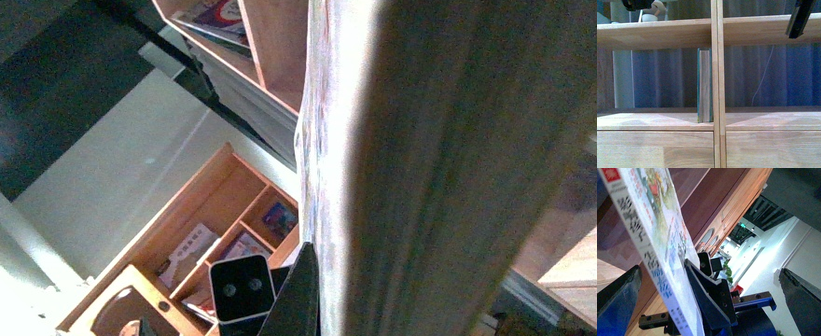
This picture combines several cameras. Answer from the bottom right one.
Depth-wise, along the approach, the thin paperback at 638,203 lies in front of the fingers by 0.9 cm.
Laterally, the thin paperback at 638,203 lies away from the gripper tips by 3.8 cm to the left.
